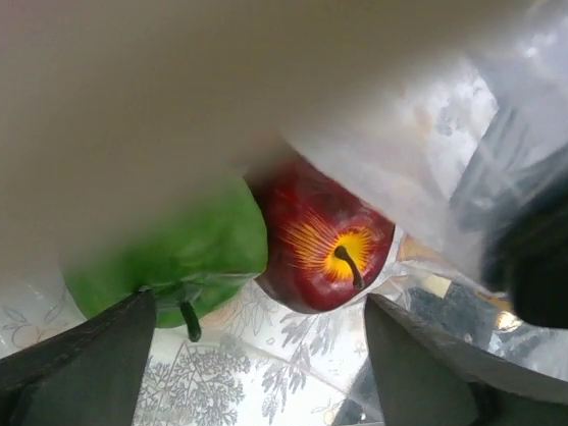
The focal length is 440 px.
Compared with the jaws, is the green pepper at (x=193, y=260) on the left or the right? Left
how much further forward from fingertips to the green pepper at (x=193, y=260)
Give it in mm. Around 8 mm
